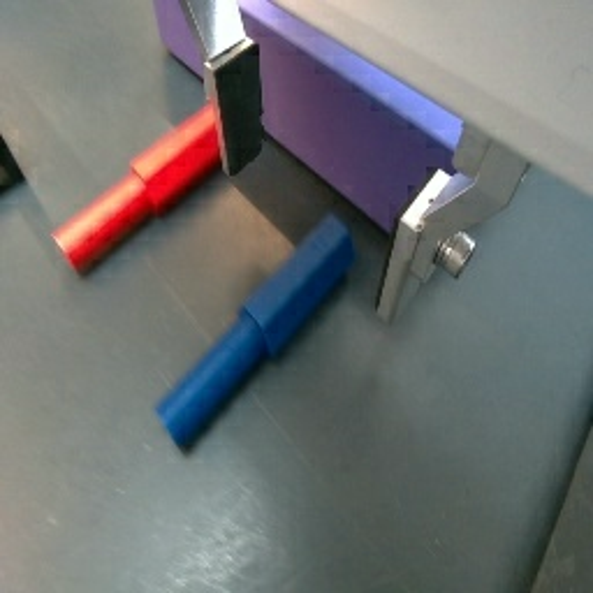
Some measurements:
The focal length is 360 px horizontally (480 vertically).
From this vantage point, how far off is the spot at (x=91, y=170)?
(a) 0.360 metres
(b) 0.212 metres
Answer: b
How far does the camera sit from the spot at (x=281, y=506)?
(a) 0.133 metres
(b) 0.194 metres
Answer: a
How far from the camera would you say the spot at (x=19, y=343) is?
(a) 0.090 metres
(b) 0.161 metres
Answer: b
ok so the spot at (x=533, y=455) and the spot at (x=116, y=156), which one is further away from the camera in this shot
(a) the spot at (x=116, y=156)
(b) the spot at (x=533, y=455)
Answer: a
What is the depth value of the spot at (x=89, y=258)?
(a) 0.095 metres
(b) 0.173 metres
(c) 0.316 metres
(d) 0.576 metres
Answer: b
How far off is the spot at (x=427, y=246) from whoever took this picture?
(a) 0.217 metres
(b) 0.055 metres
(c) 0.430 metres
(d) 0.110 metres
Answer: d
